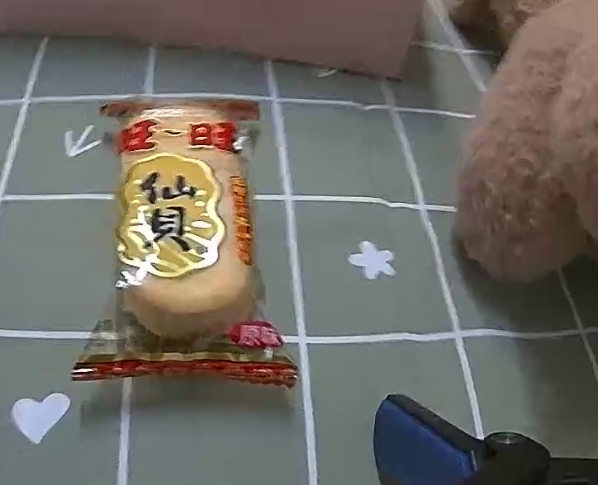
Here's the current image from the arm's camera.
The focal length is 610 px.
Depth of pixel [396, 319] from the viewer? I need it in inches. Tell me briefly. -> The distance from the camera to pixel [396, 319] is 7.0 inches.
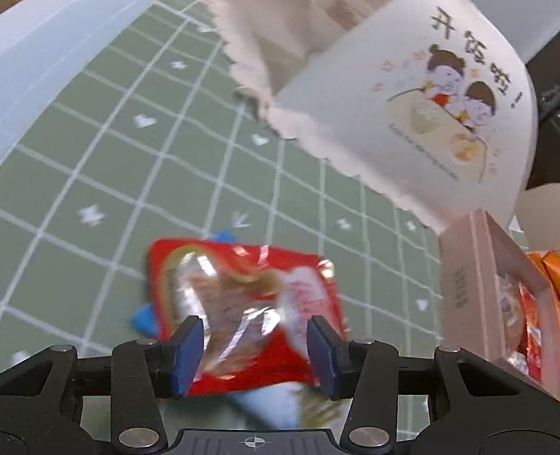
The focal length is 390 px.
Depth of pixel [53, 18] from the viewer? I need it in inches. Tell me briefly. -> The distance from the camera to pixel [53, 18] is 11.4 inches.
